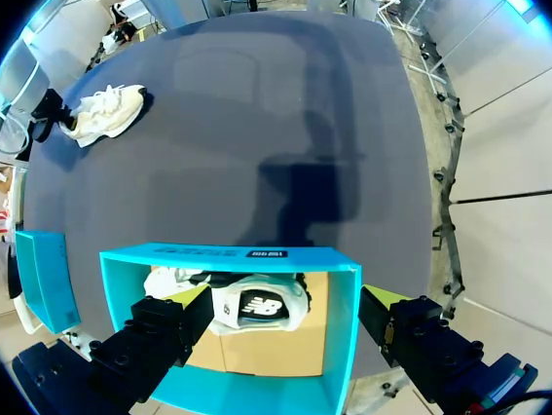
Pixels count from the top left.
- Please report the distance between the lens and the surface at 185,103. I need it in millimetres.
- Close to 382 mm.
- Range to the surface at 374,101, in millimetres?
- It's about 368 mm away.
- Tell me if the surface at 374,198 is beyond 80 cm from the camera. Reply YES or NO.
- NO
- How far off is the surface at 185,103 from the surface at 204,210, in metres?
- They're about 0.245 m apart.
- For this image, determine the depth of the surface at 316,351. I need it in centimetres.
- Approximately 33.6 cm.
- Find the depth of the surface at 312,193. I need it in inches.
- 14.2 in or so.
